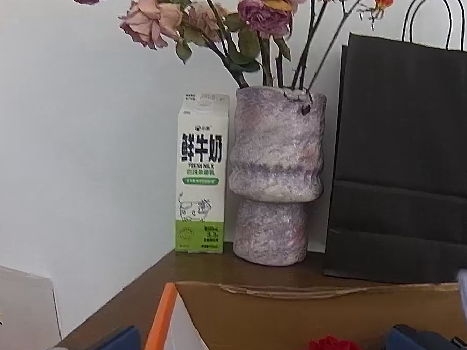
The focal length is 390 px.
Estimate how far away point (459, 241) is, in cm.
47.7
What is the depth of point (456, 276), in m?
0.485
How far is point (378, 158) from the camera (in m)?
0.479
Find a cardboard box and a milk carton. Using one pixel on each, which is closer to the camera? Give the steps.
Cardboard box: pixel (231, 342), depth ≈ 30.8 cm
Milk carton: pixel (202, 118), depth ≈ 52.1 cm
Comparison: 30.8 < 52.1
Closer: cardboard box
